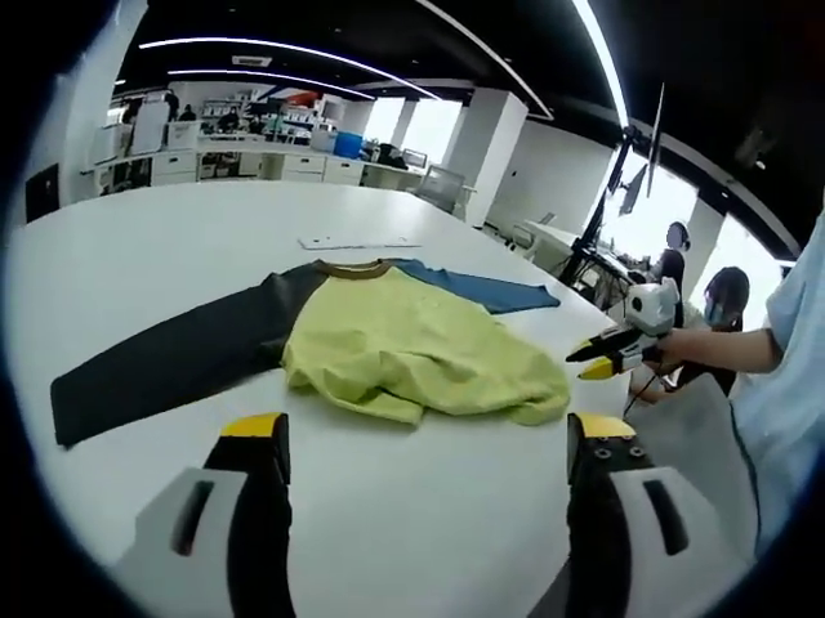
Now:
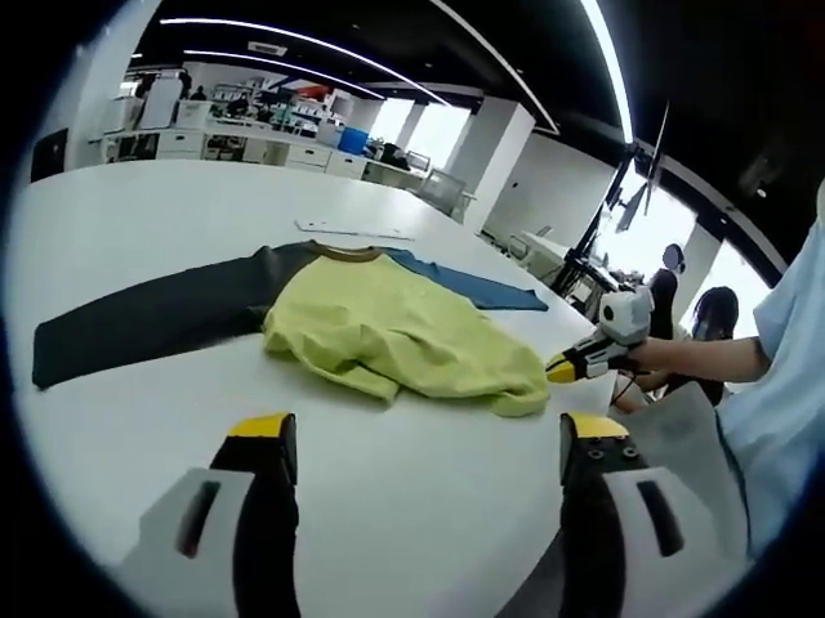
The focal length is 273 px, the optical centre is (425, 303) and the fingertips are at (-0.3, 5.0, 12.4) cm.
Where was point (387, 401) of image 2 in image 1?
[414, 426]
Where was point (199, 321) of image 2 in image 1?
[215, 363]
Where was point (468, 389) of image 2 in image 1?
[491, 403]
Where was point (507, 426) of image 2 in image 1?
[528, 435]
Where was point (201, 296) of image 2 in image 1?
[214, 336]
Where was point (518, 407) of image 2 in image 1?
[539, 415]
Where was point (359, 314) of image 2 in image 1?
[375, 337]
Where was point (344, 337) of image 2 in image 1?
[364, 366]
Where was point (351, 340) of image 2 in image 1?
[371, 368]
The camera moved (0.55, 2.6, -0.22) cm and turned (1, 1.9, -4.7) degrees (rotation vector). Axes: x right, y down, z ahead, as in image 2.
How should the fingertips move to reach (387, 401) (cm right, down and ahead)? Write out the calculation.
In image 1: (414, 426)
Lens distortion: too large to triangulate
Depth ≈ 23.7 cm
Right of the camera ≈ -3.4 cm
Down from the camera ≈ 9.1 cm
From the fingertips = (right, down, depth) - fingertips = (-3.4, 9.1, 23.7) - (-0.3, 5.0, 12.4) = (-3.1, 4.1, 11.3) cm
Between the fingers? no
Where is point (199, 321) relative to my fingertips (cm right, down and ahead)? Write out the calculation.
In image 1: (215, 363)
Lens distortion: too large to triangulate
Depth ≈ 19.5 cm
Right of the camera ≈ -21.8 cm
Down from the camera ≈ 1.7 cm
From the fingertips = (right, down, depth) - fingertips = (-21.8, 1.7, 19.5) - (-0.3, 5.0, 12.4) = (-21.5, -3.3, 7.1) cm
Between the fingers? no
